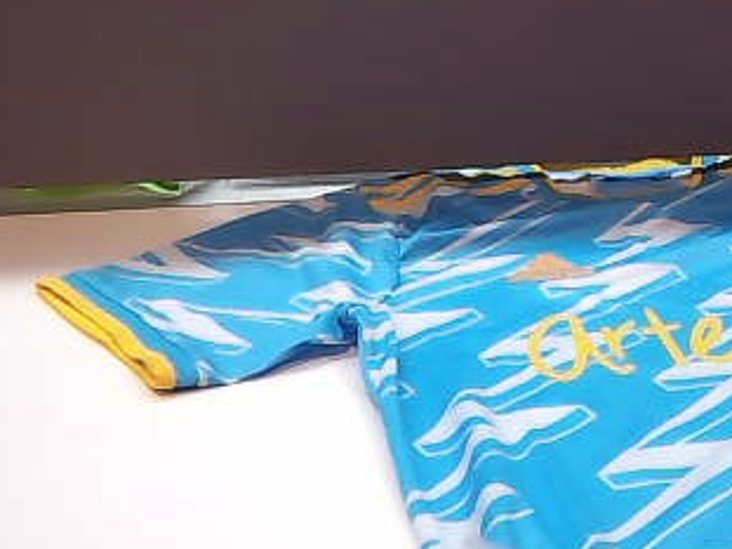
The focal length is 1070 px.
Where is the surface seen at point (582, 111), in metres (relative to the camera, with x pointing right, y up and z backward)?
(0.158, 0.119, -0.769)

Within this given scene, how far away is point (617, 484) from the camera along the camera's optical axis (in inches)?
17.43

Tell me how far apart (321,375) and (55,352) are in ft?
0.460

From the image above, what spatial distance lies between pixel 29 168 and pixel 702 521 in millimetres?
533

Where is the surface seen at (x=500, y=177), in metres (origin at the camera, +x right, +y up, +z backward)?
(0.103, 0.074, -0.815)

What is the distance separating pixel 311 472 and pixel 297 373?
0.090 m

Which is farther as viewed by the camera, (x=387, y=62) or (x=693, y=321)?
(x=387, y=62)

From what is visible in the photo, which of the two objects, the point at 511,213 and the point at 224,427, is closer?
the point at 224,427

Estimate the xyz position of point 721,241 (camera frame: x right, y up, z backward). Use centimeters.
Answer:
(23.5, 2.2, -68.6)

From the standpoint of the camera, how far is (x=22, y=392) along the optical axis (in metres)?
0.541

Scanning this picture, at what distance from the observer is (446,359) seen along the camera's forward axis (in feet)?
1.808

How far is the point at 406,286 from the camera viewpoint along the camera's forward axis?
2.098ft

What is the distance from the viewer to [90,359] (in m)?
0.571

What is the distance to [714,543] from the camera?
405 millimetres

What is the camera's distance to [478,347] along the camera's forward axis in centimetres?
56.3

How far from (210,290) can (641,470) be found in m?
0.290

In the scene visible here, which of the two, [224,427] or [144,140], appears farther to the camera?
[144,140]

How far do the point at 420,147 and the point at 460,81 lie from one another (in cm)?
5.7

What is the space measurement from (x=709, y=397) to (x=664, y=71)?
13.04 inches

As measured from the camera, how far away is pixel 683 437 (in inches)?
18.61

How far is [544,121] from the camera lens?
0.771 metres
